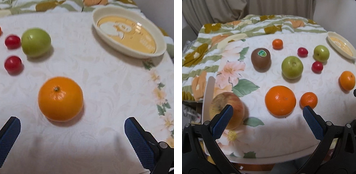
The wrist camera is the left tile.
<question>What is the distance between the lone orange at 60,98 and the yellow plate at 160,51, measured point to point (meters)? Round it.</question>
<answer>0.24 meters</answer>
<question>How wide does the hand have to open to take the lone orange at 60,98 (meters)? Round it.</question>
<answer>0.06 meters</answer>
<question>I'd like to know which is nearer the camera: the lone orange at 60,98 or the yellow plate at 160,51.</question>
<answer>The lone orange</answer>
